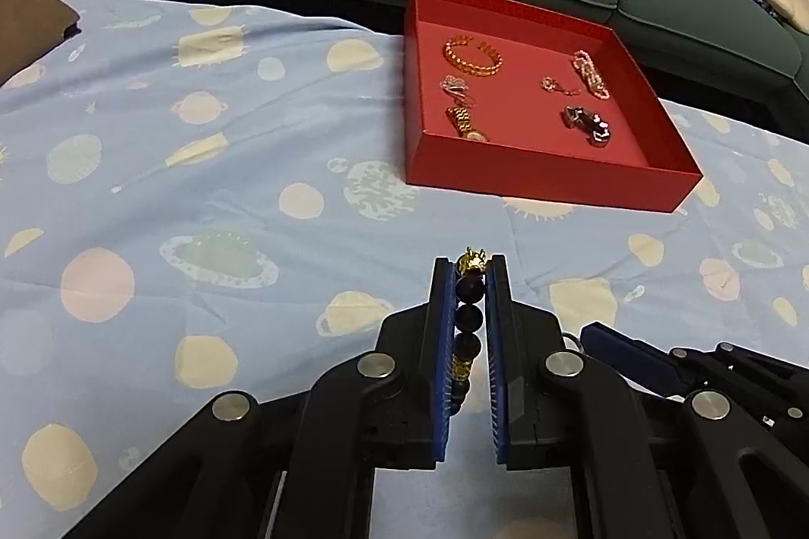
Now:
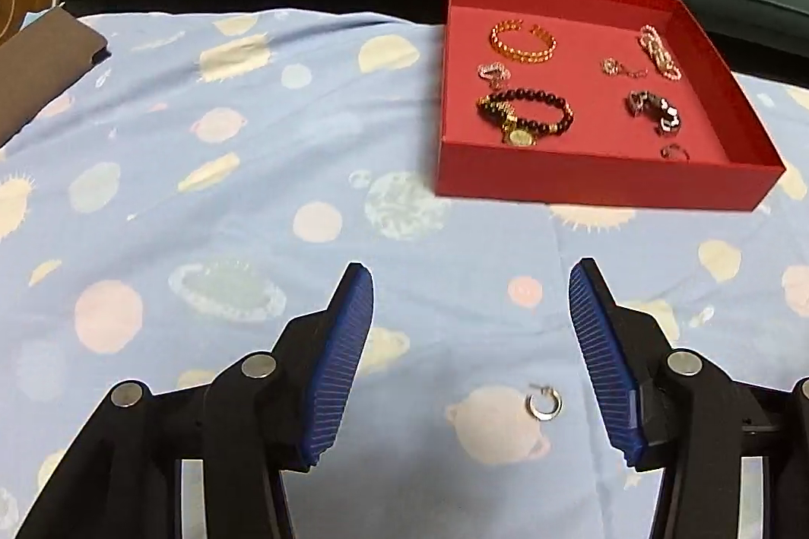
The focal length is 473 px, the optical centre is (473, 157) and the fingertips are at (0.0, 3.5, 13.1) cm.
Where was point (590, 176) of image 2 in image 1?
[539, 173]
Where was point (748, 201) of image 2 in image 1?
[669, 203]
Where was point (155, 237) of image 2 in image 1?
[142, 209]
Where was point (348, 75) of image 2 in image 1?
[319, 72]
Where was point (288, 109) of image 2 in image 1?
[265, 99]
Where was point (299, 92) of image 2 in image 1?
[274, 83]
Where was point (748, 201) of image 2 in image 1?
[669, 202]
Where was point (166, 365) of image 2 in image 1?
[161, 332]
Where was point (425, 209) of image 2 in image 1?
[397, 194]
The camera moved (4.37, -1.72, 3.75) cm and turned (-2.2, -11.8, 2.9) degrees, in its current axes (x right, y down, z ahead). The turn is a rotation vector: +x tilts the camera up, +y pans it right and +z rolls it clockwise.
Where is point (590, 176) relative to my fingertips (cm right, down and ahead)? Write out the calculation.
Match in image 1: (539, 173)
Lens distortion: small
Corrected for the turn = (539, 173) rotated by (2.2, 11.8, -2.9) degrees = (643, 149)
Parallax in x = 643 − 590 = 53 px
Pixels from centre = 643 − 473 = 170 px
Depth = (focal length × move right − pixels from centre × move ahead) / parallax = (473 × 4.37 − 170 × 3.75) / 53 = (2067.01 − 637.5) / 53 = 1429.51 / 53 = 27.0 cm
Right of the camera = (x − centre x) × depth / focal length = (590 − 473) × 27.0 / 473 = 6.7 cm
Down from the camera = (y − centre y) × depth / focal length = (176 − 157) × 27.0 / 473 = 1.1 cm
From the fingertips = (right, down, depth) − fingertips = (6.7, 1.1, 27.0) − (0.0, 3.5, 13.1) = (6.7, -2.4, 13.9) cm
Between the fingers? no
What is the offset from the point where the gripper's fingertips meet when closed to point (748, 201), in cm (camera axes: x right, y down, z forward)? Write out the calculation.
Match in image 1: (669, 203)
Lens distortion: too large to triangulate
Depth ≈ 29.7 cm
Right of the camera ≈ 19.7 cm
Down from the camera ≈ 3.2 cm
From the fingertips = (right, down, depth) − fingertips = (19.7, 3.2, 29.7) − (0.0, 3.5, 13.1) = (19.7, -0.3, 16.6) cm
Between the fingers? no
